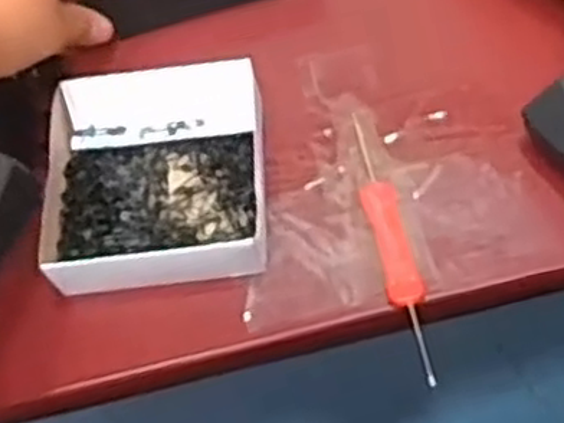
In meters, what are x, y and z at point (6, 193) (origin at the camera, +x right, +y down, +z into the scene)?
(-0.118, -0.007, 0.421)

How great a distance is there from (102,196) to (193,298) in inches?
2.77

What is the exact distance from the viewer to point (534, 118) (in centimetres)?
42.0

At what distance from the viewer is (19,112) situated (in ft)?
1.650

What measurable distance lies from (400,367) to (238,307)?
724 mm

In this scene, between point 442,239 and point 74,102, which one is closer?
point 442,239

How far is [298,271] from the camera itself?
426 mm

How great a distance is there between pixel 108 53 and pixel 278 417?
69.0 centimetres

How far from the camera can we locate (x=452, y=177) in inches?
17.19

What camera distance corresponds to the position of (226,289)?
0.428 meters

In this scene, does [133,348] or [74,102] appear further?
[74,102]

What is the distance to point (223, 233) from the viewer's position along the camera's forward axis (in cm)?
44.0

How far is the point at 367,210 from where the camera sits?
431 millimetres

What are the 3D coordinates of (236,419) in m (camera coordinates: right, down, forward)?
(-0.053, 0.250, 1.116)

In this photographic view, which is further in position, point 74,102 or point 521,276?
point 74,102

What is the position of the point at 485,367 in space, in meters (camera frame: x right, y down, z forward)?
(0.251, 0.193, 1.117)

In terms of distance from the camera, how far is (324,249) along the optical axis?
430 millimetres

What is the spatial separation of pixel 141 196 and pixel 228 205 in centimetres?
4.3

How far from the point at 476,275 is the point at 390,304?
4.3 centimetres

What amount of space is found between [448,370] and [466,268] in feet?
2.379

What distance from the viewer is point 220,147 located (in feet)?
1.523
